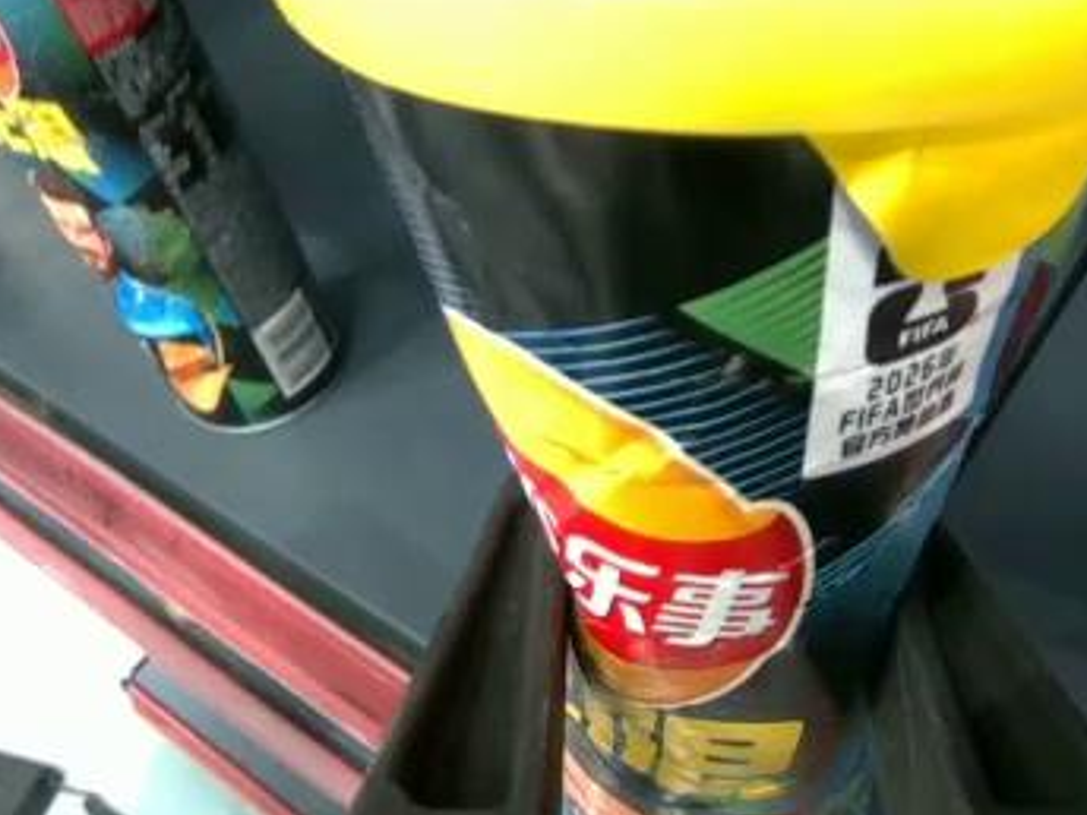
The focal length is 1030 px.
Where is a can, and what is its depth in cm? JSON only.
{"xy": [58, 36], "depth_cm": 24.2}
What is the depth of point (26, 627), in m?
1.394
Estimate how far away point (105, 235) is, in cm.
29.5
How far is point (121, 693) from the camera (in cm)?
131.6
